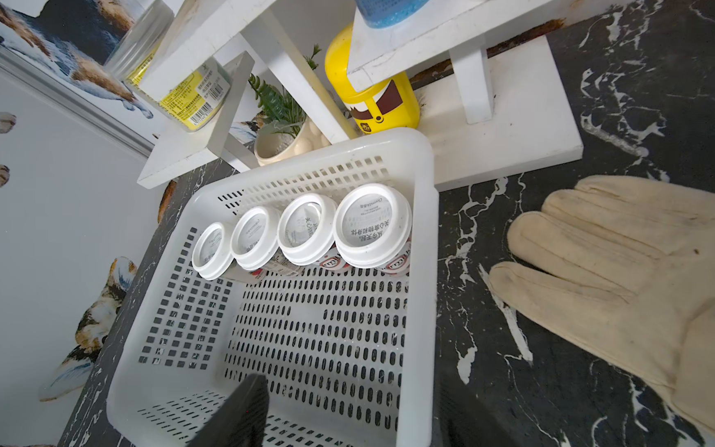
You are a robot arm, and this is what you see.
<question>What's the distance from my viewpoint to point (271, 345)? Tell me briefly.</question>
<answer>Depth: 33.4 centimetres.</answer>
<question>What depth would a depth sensor at the camera report for point (571, 98)? Tell me briefly.</question>
<answer>Its depth is about 28.2 centimetres.</answer>
<question>What is the true 3D distance from the cream glove at (630, 278) to point (299, 267)? Tell me briefly.</question>
<answer>Somewhere around 31.0 centimetres.</answer>
<question>From the camera, how far is the cream glove at (630, 278)? Tell me briefly.</question>
<answer>19.6 centimetres, roughly.</answer>
<question>If I'm looking through this camera, how far away is point (403, 35)? Tell me briefly.</question>
<answer>19.0 centimetres or so.</answer>
<question>Looking at this photo, what's the depth of point (299, 267)? Tell me briefly.</question>
<answer>The depth is 35.3 centimetres.</answer>
<question>How far does the camera sit from point (626, 415)? Tell me briefly.</question>
<answer>17.7 centimetres, roughly.</answer>
